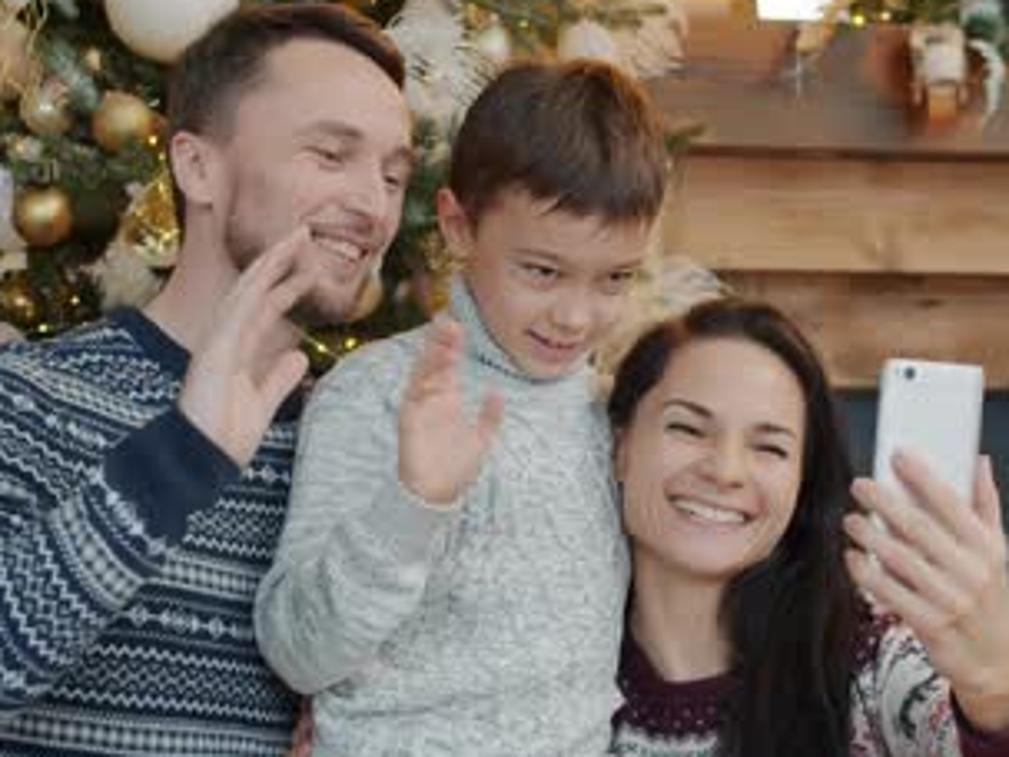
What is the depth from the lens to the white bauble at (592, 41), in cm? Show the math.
Opposite edges: (557, 41), (619, 47)
True span across the line of sight ≈ 7.3 cm
Apparent span = √((619 - 557)² + (47 - 41)²) = 62 px
Focal length ≈ 2100 px
Depth = focal length · true span / apparent span = 2100 · 7.3 / 62 = 247.3 cm
